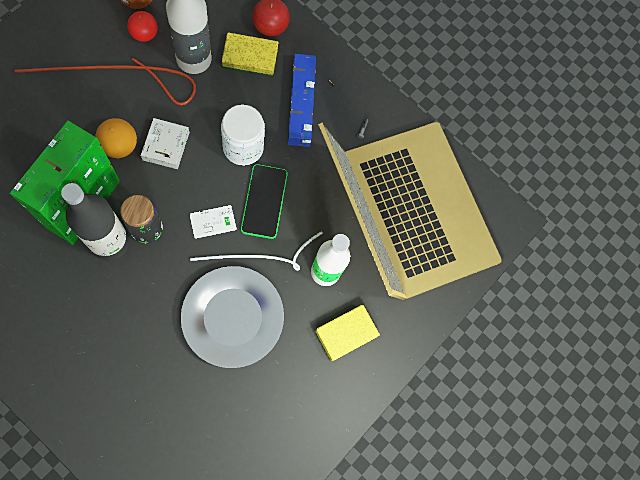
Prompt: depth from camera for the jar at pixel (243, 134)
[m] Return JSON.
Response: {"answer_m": 1.28}

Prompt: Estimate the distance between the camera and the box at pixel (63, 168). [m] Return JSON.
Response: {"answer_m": 1.12}

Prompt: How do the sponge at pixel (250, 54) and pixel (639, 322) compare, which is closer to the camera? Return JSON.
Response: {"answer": "sponge at pixel (250, 54)"}

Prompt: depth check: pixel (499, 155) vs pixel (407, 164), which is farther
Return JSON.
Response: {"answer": "pixel (499, 155)"}

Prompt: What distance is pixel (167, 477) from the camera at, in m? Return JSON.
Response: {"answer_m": 1.21}

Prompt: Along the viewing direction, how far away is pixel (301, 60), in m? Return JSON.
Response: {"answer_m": 1.42}

